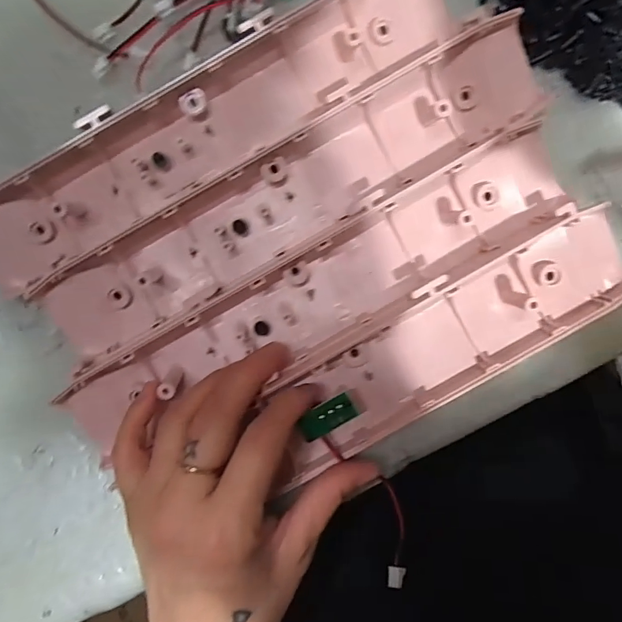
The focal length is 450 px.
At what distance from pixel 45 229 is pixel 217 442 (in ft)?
0.499

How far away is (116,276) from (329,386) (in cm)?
12.6

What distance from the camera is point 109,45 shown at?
24.7 centimetres

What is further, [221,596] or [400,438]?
[400,438]

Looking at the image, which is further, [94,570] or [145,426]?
[94,570]

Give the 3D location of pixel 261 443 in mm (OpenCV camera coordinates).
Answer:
(-21, 56, 192)

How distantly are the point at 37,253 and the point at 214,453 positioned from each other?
14.7cm

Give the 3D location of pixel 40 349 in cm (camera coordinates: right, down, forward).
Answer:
(-15.3, 2.2, 25.7)

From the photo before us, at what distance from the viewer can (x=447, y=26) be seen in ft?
0.787

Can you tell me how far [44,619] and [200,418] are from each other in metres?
0.158

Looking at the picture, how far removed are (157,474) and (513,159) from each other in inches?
8.97

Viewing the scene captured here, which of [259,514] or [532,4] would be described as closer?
[259,514]

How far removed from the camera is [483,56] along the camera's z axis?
231 mm

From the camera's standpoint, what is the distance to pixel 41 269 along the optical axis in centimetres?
23.7

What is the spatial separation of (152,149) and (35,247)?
8.2 cm

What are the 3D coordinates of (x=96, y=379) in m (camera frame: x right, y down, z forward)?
(-0.108, 0.035, 0.228)

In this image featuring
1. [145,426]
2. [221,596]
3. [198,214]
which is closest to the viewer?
[221,596]

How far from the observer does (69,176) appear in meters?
0.243

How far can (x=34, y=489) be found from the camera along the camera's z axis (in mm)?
248

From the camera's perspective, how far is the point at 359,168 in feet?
0.790

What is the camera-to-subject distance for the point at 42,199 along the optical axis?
0.240 metres

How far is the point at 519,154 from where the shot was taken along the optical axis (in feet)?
0.754

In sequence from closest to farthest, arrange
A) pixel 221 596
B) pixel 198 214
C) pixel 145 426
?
1. pixel 221 596
2. pixel 145 426
3. pixel 198 214
